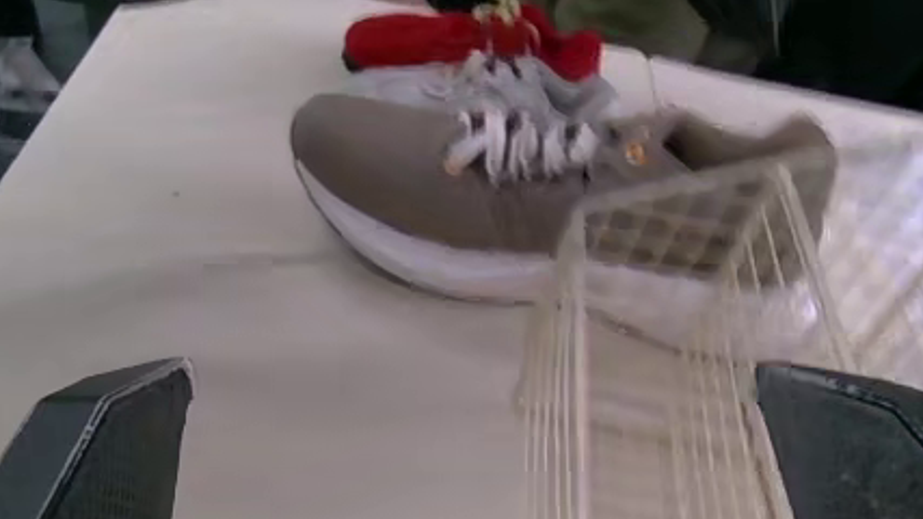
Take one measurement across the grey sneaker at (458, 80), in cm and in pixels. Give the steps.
Physical size ≈ 14.0 cm
Endpoints: (366, 69), (615, 99)
Size in pixels = √((615 - 366)² + (99 - 69)²) = 251 px
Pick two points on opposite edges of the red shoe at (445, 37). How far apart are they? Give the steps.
Physical size ≈ 14.8 cm
Endpoints: (347, 33), (600, 45)
Size in pixels = √((600 - 347)² + (45 - 33)²) = 253 px
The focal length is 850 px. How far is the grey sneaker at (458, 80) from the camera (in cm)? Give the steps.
Depth = focal length × physical size / size in pixels = 850 × 14.0 / 251 = 47.4 cm
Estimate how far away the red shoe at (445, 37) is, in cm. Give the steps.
Depth = focal length × physical size / size in pixels = 850 × 14.8 / 253 = 49.7 cm
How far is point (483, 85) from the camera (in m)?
0.44
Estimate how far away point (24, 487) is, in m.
0.07
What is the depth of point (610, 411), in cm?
36.2
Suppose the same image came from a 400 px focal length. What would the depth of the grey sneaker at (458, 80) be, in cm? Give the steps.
Depth = focal length × physical size / size in pixels = 400 × 14.0 / 251 = 22.3 cm
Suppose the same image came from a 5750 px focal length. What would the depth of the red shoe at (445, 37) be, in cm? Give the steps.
Depth = focal length × physical size / size in pixels = 5750 × 14.8 / 253 = 336.4 cm
